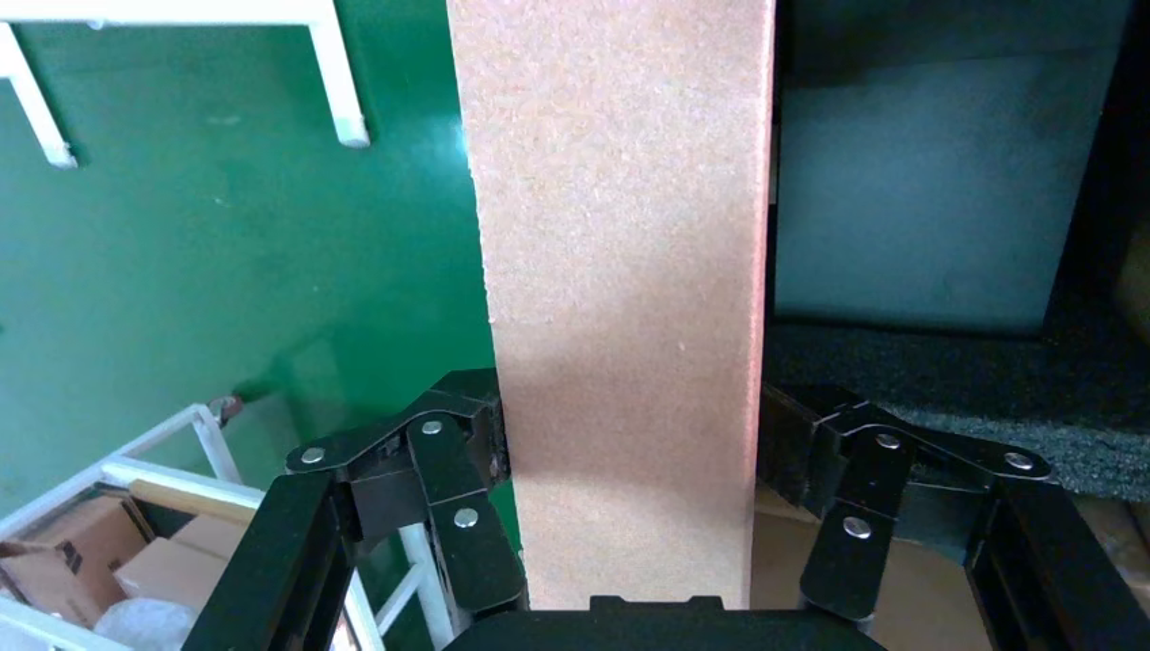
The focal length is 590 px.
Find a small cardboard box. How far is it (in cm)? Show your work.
Location: (174, 573)
Edge pixels: (160, 599), (180, 544)
Span in the image = √((180 - 160)² + (599 - 544)²) = 59 px
True span ≈ 10.4 cm
Distance = focal length · true span / span in the image = 590 · 10.4 / 59 = 104.0 cm
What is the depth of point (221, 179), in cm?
117.5
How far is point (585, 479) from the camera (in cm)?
13.7
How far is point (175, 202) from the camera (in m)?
1.260
